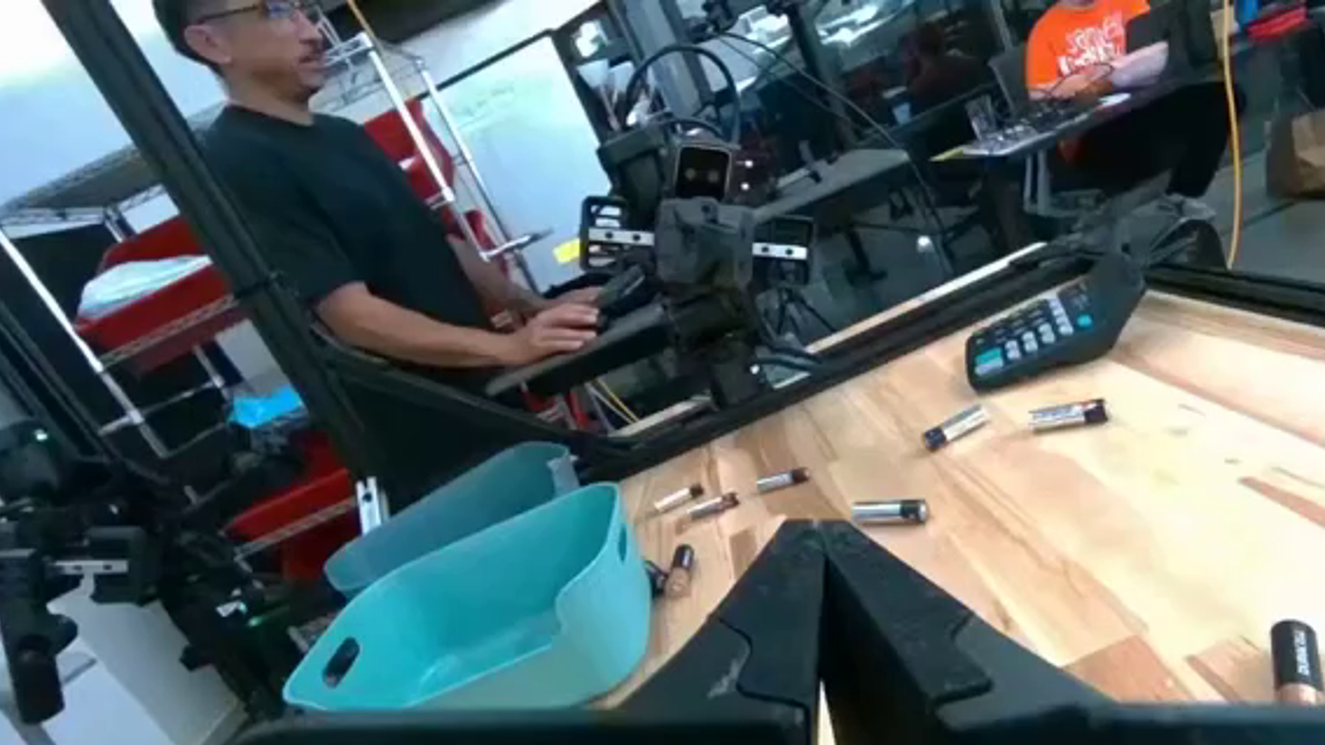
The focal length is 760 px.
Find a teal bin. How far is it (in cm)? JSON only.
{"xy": [501, 627], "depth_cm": 55.8}
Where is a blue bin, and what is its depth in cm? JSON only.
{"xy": [522, 477], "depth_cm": 69.6}
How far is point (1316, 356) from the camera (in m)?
0.449
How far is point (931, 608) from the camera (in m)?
0.076
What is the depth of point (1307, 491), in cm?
35.2
